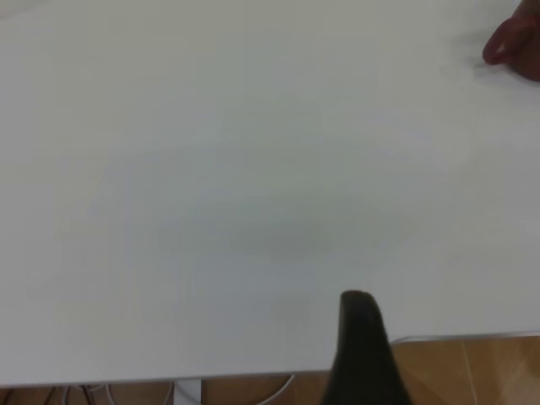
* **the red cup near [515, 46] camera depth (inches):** 20.8
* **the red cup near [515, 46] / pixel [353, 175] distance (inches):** 8.4
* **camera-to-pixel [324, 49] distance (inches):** 22.8
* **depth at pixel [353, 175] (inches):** 19.9
